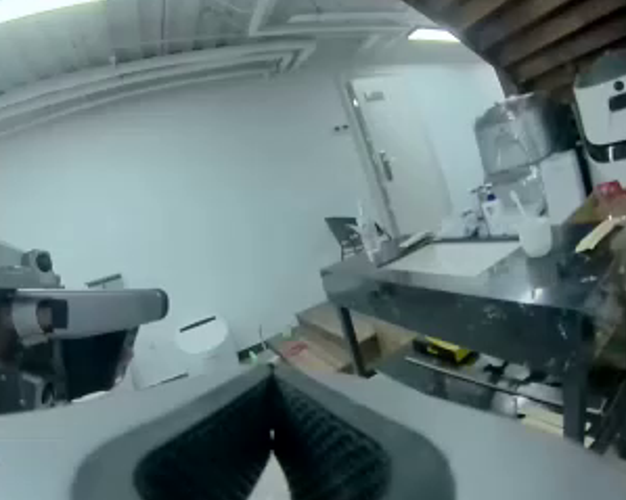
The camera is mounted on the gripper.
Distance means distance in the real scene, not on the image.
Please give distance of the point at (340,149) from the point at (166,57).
around 190 centimeters
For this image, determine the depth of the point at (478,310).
around 67 centimeters
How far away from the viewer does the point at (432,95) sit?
around 379 centimeters
